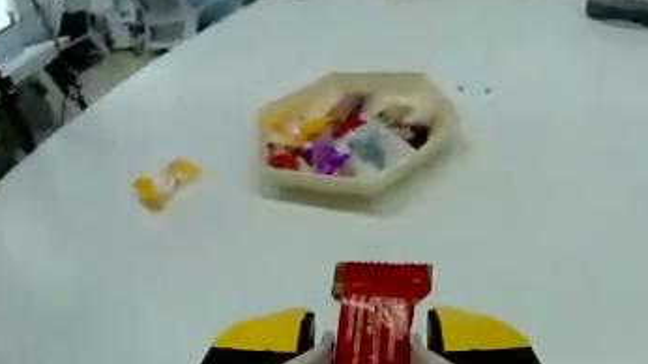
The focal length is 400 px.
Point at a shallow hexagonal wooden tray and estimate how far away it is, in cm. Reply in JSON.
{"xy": [315, 100], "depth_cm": 46.8}
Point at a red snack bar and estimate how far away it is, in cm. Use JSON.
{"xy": [377, 293], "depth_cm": 12.3}
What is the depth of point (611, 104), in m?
0.408
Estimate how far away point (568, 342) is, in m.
0.196
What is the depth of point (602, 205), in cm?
28.5
